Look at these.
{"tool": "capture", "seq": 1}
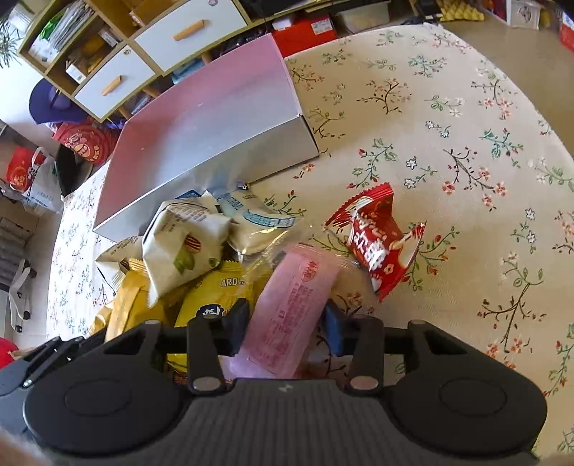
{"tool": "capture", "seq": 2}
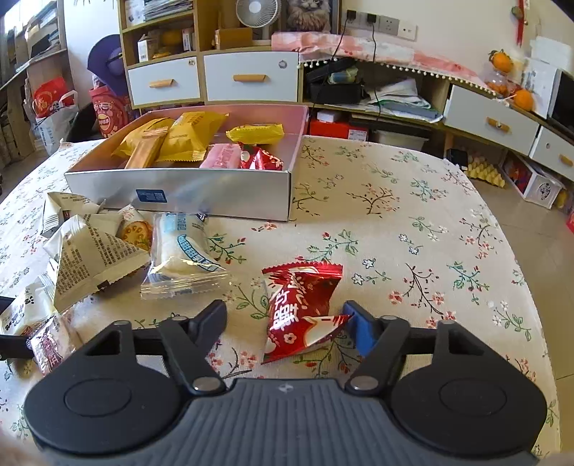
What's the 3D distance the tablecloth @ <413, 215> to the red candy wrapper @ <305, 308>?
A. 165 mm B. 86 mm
A

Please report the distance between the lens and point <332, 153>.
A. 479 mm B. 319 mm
B

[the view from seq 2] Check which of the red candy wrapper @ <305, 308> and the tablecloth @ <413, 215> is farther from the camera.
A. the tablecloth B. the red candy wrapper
A

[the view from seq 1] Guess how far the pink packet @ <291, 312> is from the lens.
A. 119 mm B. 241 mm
A

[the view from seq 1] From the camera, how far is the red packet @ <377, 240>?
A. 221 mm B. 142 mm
B

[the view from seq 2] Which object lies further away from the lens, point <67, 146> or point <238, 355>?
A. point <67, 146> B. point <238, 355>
A

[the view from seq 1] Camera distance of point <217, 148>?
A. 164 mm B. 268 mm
B

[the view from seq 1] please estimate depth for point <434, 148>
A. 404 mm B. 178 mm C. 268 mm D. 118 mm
B

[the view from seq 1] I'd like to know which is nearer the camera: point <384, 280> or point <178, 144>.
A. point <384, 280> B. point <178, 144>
A

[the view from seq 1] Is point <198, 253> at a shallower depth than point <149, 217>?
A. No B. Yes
B

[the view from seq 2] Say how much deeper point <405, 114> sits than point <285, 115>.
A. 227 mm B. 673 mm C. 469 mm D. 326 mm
C

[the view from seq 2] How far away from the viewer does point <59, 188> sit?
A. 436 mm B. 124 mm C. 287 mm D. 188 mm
C

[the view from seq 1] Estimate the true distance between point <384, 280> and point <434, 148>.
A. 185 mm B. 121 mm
B

